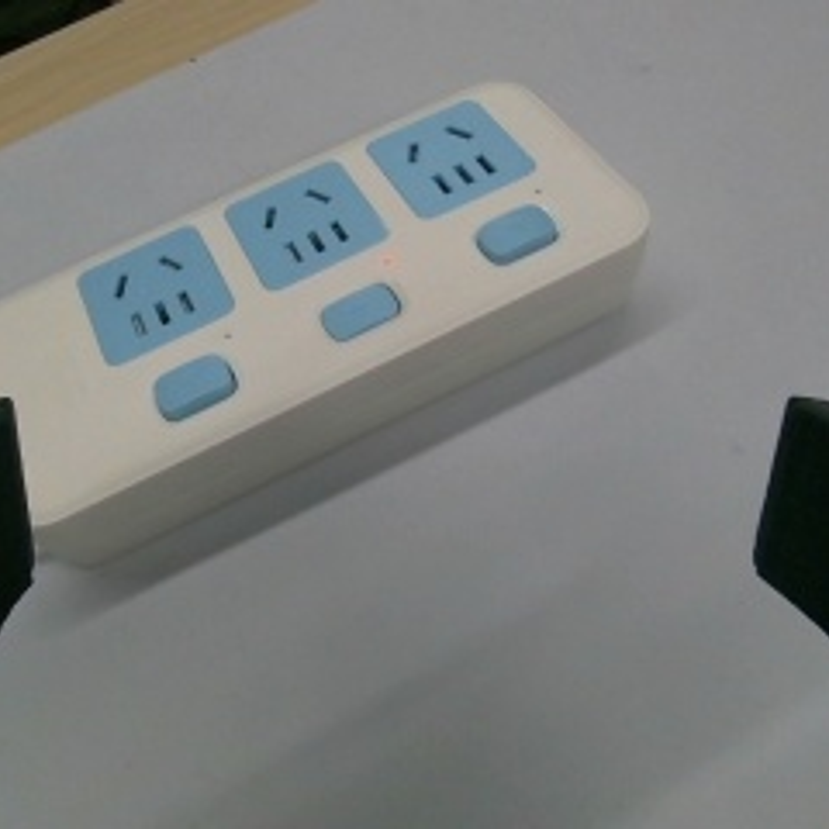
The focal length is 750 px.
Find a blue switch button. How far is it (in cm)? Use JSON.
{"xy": [519, 233], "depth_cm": 17.5}
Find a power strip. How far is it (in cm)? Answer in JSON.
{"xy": [233, 340], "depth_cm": 17.6}
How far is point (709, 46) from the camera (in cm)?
24.3
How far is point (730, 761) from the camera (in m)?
0.14
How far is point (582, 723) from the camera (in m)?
0.15
